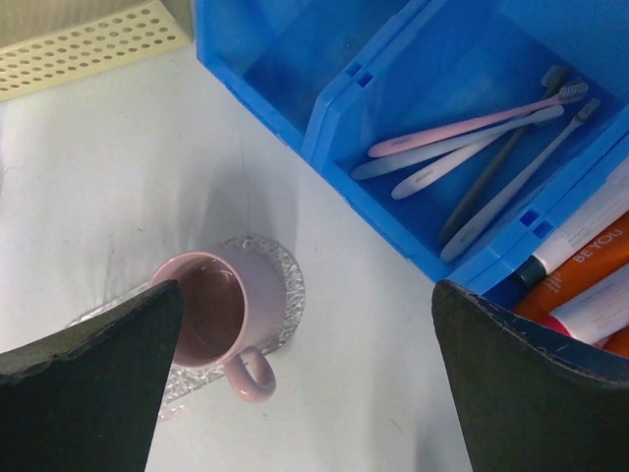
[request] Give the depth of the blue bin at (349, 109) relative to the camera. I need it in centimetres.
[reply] ~30 centimetres
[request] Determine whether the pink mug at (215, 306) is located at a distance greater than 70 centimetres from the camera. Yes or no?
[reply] No
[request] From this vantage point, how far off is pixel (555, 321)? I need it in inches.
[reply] ~12 inches
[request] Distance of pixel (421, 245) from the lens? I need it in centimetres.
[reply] ~33 centimetres
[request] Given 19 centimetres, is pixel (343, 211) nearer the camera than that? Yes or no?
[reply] No
